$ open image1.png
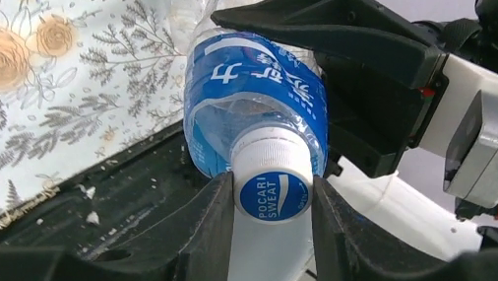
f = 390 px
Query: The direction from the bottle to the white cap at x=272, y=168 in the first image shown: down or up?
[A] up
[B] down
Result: B
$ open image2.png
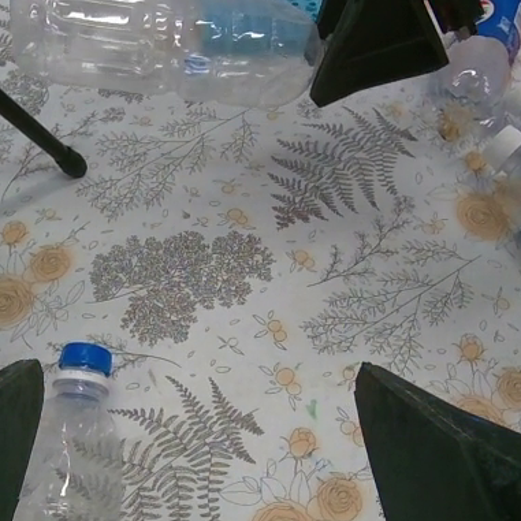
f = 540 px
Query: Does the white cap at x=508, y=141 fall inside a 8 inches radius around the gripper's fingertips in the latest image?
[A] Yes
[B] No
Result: B
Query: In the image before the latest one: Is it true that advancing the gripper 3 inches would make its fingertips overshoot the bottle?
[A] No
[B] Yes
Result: B
